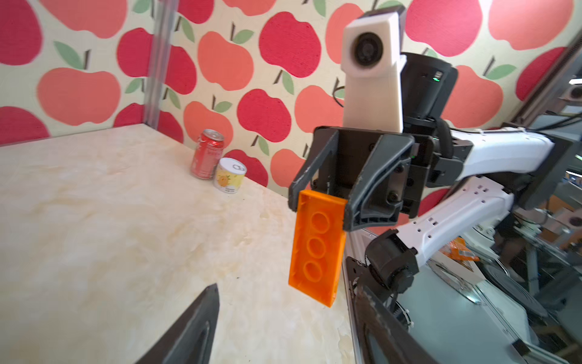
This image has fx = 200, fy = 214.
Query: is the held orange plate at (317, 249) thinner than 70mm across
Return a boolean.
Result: True
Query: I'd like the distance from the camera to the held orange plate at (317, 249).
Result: 11.8cm
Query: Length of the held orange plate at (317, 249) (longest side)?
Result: 6.0cm
